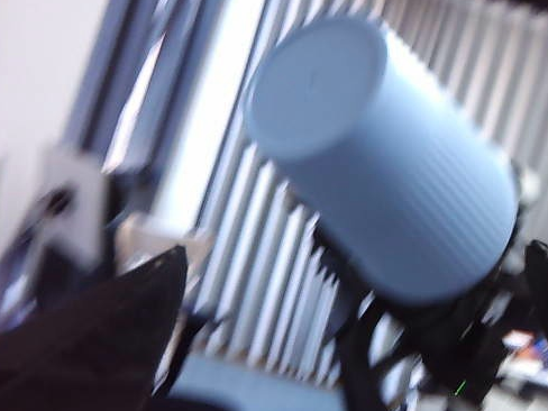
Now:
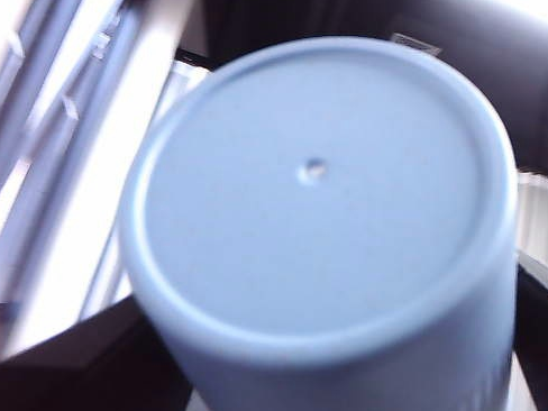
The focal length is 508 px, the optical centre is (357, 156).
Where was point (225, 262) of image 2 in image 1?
moved
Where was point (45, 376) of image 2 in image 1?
on the gripper
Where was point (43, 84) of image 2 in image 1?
out of view
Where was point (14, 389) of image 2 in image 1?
on the gripper
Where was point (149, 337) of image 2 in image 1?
on the gripper
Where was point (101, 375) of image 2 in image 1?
on the gripper
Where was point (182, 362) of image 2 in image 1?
on the gripper
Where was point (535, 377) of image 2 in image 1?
on the gripper
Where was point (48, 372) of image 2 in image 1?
on the gripper
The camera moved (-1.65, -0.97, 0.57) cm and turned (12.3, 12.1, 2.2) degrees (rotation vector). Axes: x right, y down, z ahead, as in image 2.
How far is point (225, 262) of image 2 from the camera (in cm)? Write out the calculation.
In image 1: it moved, so can't triangulate
Depth by eye ~ 7.2 cm
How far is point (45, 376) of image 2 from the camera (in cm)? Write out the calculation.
In image 1: it moves with the camera, so can't triangulate
Depth by eye ~ 6.8 cm
